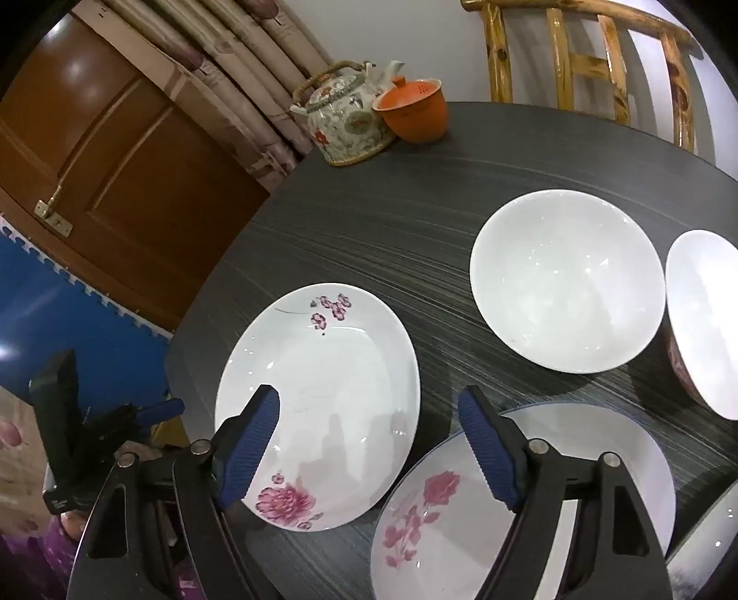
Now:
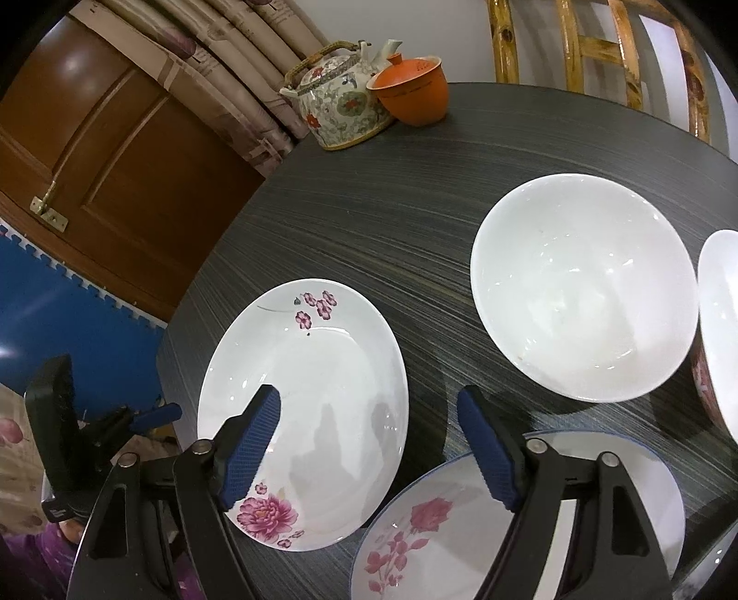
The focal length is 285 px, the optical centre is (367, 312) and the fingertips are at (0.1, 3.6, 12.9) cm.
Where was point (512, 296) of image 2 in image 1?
[507, 296]
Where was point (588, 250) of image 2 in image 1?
[572, 254]
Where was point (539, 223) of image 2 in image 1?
[528, 233]
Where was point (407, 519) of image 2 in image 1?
[420, 492]
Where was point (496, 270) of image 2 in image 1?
[493, 274]
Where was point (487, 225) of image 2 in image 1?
[483, 235]
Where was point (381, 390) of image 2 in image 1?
[392, 381]
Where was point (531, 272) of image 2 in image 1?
[523, 275]
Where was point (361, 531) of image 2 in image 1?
[374, 511]
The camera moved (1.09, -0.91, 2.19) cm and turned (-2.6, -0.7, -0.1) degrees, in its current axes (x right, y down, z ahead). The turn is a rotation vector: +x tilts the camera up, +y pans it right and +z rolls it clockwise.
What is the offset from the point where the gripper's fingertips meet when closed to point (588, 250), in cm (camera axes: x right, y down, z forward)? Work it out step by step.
Same point in image 1: (572, 254)
Lens distortion: too large to triangulate
Estimated depth: about 11.3 cm
Right of the camera: about 11.5 cm
Down from the camera: about -3.3 cm
From the fingertips = (right, down, depth) - fingertips = (11.5, -3.3, 11.3) - (0.1, 3.6, 12.9) = (11.4, -6.9, -1.6) cm
Is that point where the fingertips would close? no
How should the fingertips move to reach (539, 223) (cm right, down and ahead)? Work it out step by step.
Same point in image 1: (528, 233)
Lens distortion: too large to triangulate
Estimated depth: about 11.9 cm
Right of the camera: about 8.6 cm
Down from the camera: about -4.5 cm
From the fingertips = (right, down, depth) - fingertips = (8.6, -4.5, 11.9) - (0.1, 3.6, 12.9) = (8.5, -8.1, -1.0) cm
Is that point where the fingertips would close? no
